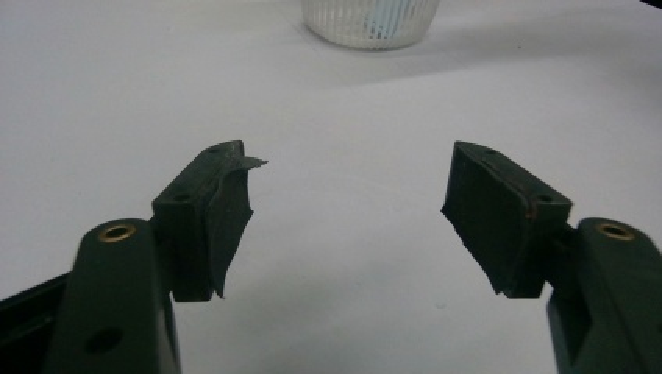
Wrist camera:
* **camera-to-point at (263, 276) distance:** 15.1 cm
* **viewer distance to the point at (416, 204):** 18.9 cm
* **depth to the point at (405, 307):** 14.8 cm
